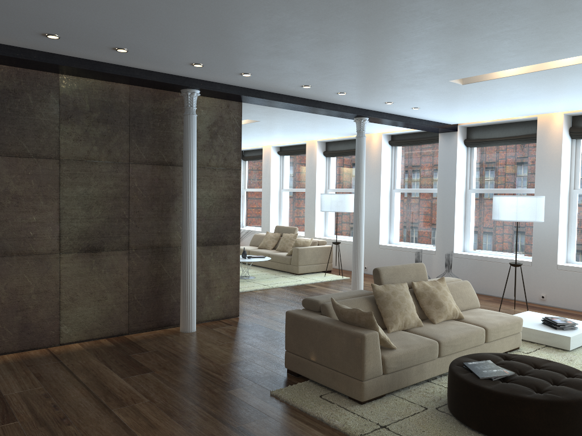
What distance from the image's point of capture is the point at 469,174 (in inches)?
368

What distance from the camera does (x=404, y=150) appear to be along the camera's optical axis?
1055cm

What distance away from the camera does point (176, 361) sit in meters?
5.00

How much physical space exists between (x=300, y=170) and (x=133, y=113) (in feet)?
25.1

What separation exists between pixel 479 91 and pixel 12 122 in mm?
5303

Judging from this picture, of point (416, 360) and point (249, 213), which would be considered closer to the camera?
point (416, 360)

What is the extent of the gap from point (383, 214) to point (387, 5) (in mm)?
7419

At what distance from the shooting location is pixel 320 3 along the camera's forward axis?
3482 millimetres

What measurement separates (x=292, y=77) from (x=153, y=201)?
2.19 m

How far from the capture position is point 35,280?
525cm

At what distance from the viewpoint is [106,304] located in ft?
18.8

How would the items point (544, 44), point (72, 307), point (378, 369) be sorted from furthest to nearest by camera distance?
point (72, 307) → point (544, 44) → point (378, 369)

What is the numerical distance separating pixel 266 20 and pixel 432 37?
1397mm

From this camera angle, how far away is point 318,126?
9563 millimetres

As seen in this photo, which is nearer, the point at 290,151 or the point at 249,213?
the point at 290,151

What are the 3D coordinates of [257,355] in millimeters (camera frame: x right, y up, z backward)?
(-351, -1427, -5239)

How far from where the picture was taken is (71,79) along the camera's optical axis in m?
5.38

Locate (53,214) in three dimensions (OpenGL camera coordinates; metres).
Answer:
(-2.51, 0.03, -5.33)

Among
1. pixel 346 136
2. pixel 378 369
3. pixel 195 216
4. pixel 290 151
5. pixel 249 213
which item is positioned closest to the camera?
pixel 378 369

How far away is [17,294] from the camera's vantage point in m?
5.15

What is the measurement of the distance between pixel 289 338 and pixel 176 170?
2.67 metres

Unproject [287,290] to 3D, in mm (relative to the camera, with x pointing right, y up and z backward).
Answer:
(-65, -1276, -8877)

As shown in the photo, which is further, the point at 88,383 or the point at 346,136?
the point at 346,136
